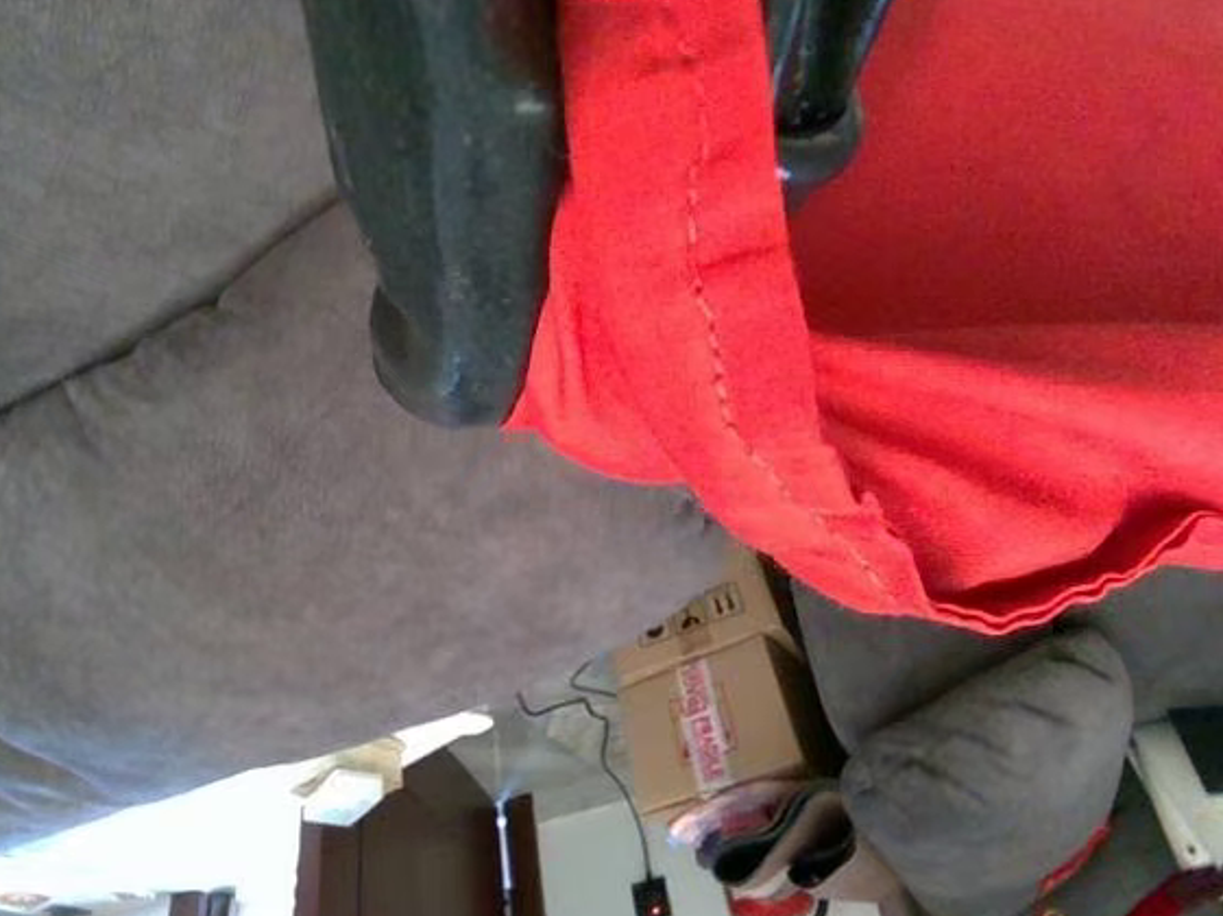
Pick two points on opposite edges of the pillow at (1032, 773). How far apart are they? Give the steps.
Physical span ~ 26.9 cm
Endpoints: (885, 857), (1131, 717)
Span in pixels = sqrt((1131 - 885)**2 + (857 - 717)**2) = 283 px
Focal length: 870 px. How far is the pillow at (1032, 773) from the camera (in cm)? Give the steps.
Distance from the camera = focal length * physical span / span in pixels = 870 * 26.9 / 283 = 82.7 cm
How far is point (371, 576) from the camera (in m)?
0.413
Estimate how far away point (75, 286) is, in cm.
40.8
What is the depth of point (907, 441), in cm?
7.0
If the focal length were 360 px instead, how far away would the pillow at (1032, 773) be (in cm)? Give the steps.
Distance from the camera = focal length * physical span / span in pixels = 360 * 26.9 / 283 = 34.2 cm
